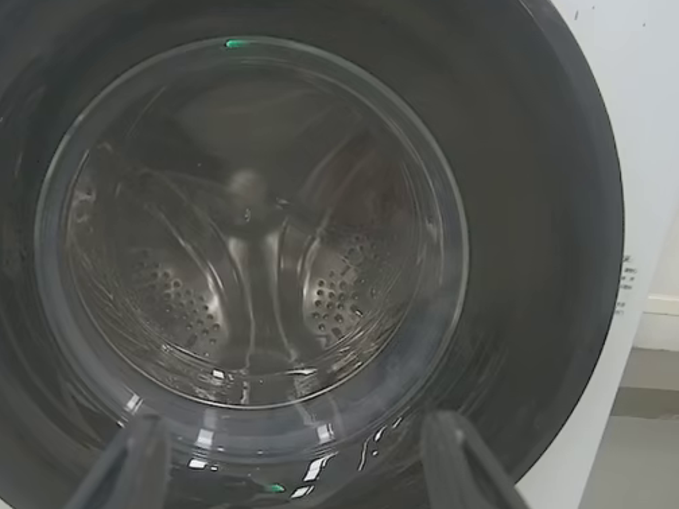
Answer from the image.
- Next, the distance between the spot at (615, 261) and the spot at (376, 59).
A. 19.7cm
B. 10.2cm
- A
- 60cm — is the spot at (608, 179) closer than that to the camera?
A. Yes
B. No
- A
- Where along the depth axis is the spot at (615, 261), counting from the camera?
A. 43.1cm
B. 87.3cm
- A
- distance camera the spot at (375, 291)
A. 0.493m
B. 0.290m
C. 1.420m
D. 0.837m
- A
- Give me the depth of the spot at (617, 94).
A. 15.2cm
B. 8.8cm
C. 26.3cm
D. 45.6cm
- D
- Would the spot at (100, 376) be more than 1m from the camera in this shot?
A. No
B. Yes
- A
